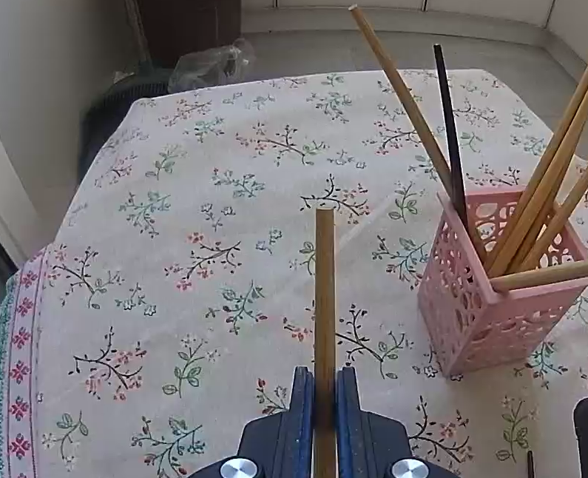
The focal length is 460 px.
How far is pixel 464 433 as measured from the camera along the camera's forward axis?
252 millimetres

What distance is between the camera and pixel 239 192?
38.1 centimetres

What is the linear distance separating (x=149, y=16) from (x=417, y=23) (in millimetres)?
732

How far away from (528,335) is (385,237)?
137mm

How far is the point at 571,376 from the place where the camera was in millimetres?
270

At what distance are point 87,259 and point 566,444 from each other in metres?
0.381

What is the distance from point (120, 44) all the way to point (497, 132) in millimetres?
945

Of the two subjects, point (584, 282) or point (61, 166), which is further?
point (61, 166)

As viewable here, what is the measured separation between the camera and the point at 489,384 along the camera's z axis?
27.2 centimetres

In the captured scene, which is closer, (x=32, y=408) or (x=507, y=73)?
(x=32, y=408)

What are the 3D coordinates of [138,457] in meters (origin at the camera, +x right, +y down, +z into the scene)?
(-0.097, 0.131, 0.244)

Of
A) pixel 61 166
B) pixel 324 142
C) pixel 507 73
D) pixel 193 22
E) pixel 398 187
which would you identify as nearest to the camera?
pixel 398 187

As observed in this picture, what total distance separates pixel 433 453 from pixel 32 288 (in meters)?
0.323

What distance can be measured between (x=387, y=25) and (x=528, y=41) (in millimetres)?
460

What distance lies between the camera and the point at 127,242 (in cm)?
35.3

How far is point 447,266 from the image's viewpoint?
257 mm

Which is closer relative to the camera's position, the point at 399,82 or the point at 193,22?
the point at 399,82

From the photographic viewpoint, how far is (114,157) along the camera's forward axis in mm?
431

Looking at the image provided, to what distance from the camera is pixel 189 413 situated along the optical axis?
26.5 cm

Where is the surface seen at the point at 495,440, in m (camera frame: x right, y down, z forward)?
(0.126, 0.126, 0.247)

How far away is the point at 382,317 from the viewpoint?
31.1 centimetres

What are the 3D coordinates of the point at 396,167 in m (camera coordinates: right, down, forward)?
(0.091, -0.064, 0.397)

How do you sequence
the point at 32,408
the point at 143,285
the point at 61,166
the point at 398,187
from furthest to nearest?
the point at 61,166 → the point at 398,187 → the point at 143,285 → the point at 32,408
